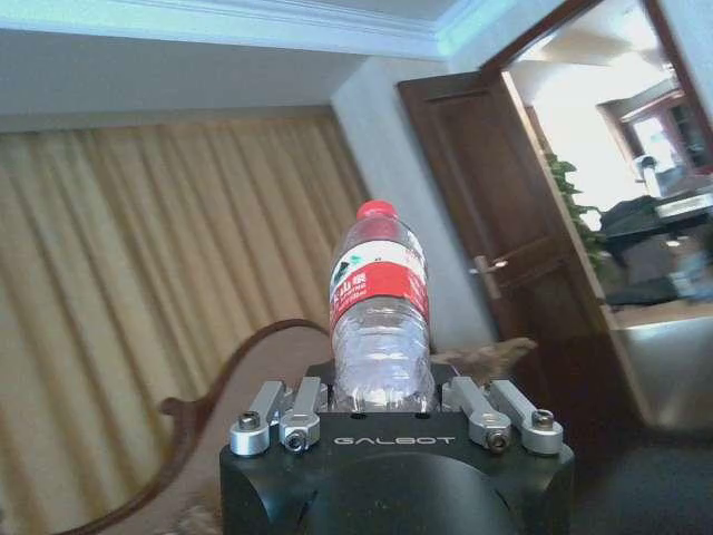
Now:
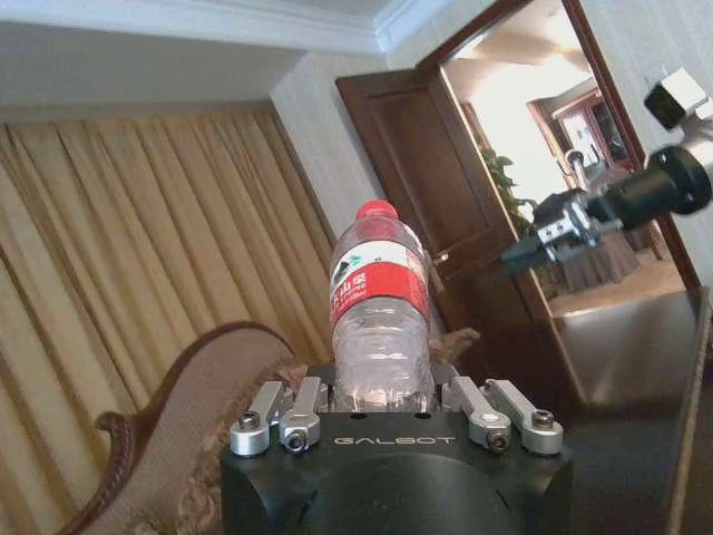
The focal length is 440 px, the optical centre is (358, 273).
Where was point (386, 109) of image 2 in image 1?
[446, 113]
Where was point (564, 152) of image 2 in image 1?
[635, 157]
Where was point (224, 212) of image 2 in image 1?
[283, 213]
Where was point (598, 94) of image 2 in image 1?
[677, 95]
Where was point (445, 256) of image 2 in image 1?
[501, 263]
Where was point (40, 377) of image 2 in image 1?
[113, 361]
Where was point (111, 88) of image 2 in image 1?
[185, 95]
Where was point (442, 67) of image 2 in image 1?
[506, 70]
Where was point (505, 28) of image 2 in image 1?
[574, 28]
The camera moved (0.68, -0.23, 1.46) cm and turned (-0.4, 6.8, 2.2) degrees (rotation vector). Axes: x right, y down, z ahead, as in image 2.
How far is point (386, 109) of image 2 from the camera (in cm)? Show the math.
In image 1: (446, 113)
Lens distortion: small
With the camera's turn undone = (446, 113) rotated by (0.4, -6.8, -2.2) degrees = (387, 110)
Shift in x = 387 − 386 = 1 px, too small to triangulate
Depth ≈ 243.5 cm
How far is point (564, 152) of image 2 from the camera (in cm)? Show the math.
In image 1: (635, 157)
Lens distortion: small
With the camera's turn undone = (635, 157) rotated by (0.4, -6.8, -2.2) degrees = (563, 152)
Shift in x = 563 − 564 = -1 px, too small to triangulate
Depth ≈ 258.6 cm
